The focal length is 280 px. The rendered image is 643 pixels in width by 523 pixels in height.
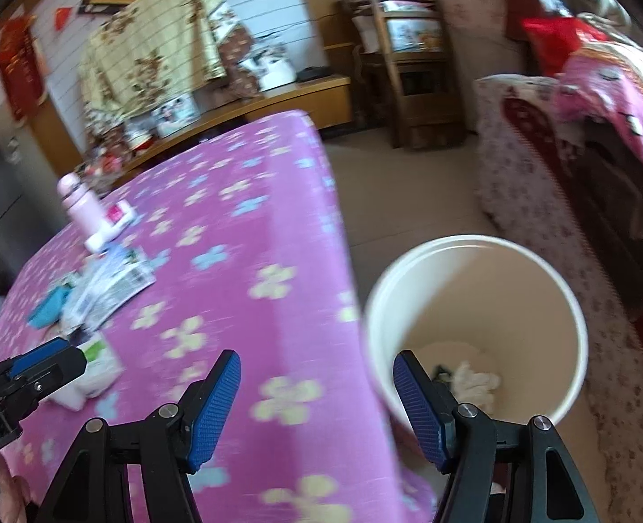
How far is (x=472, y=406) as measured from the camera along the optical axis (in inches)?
2.80

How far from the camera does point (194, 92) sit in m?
1.28

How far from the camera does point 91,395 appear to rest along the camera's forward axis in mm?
171

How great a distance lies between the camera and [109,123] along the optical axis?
1108 millimetres

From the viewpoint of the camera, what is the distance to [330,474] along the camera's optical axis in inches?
4.80

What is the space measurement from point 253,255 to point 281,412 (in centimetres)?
15.9

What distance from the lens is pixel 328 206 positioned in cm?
31.7

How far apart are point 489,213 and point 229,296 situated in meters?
0.89

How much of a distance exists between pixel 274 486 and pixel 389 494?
6.7 centimetres

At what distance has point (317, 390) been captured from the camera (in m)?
0.16

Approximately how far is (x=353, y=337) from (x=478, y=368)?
14.97 inches

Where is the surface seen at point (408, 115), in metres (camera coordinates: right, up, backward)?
(0.404, 0.684, -1.113)

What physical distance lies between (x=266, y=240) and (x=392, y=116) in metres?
1.24

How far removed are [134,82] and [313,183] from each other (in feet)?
5.23

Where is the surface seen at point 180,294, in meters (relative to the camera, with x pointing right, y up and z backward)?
(-0.145, -0.032, -0.256)

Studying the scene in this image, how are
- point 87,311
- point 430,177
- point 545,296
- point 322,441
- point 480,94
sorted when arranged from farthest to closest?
point 430,177, point 480,94, point 545,296, point 87,311, point 322,441

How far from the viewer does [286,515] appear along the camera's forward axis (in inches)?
4.17

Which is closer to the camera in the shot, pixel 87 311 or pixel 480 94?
pixel 87 311

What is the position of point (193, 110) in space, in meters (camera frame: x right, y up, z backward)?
(-0.718, 0.889, -1.296)

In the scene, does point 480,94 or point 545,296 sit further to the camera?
point 480,94

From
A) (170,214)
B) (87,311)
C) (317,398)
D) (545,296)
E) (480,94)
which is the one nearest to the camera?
(317,398)

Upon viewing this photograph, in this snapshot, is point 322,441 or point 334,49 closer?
point 322,441

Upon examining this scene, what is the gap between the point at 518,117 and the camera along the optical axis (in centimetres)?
42.1
